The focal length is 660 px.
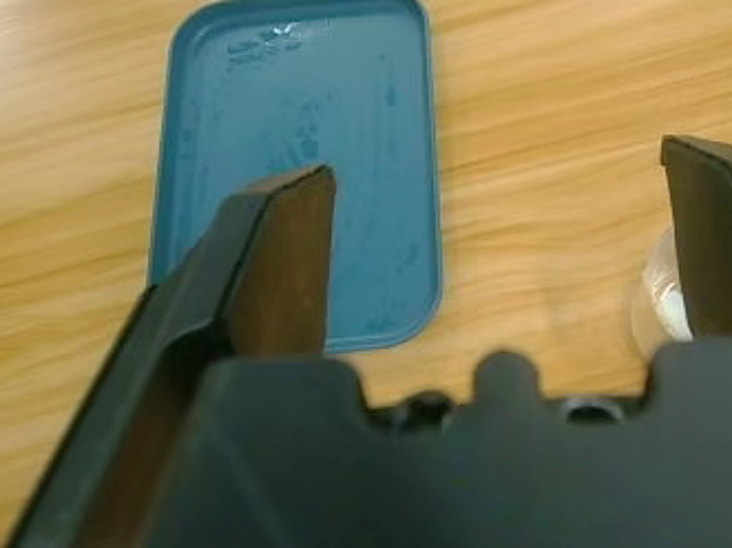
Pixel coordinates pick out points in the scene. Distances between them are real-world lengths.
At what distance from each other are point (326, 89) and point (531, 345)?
20.8 centimetres

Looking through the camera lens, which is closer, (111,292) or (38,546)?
(38,546)

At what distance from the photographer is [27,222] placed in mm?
456

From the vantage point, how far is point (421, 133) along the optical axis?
1.310 ft

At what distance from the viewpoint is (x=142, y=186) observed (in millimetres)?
441

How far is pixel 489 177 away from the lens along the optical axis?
383 millimetres

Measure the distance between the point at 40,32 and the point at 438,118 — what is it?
0.293m

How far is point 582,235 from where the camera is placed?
36.0 cm

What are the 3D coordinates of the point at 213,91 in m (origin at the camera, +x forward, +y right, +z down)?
(0.445, -0.098, -0.119)

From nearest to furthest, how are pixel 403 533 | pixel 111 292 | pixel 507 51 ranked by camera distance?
pixel 403 533
pixel 507 51
pixel 111 292

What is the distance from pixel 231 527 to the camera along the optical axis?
2.02 inches

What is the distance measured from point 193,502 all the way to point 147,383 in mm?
25

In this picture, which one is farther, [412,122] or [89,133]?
[89,133]

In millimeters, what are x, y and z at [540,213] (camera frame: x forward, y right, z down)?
(370, 101, -35)

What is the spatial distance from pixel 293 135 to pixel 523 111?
0.475ft

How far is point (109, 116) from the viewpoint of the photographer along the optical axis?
46.2 centimetres

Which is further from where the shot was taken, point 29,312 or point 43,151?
point 43,151

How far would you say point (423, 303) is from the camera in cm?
37.4

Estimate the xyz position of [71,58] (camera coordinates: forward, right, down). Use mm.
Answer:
(482, -198, -148)

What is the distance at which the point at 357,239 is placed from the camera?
1.292 ft

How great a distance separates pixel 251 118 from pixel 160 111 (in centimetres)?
6.4

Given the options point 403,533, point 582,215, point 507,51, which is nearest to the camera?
point 403,533

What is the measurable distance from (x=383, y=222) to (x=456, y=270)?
0.175 feet
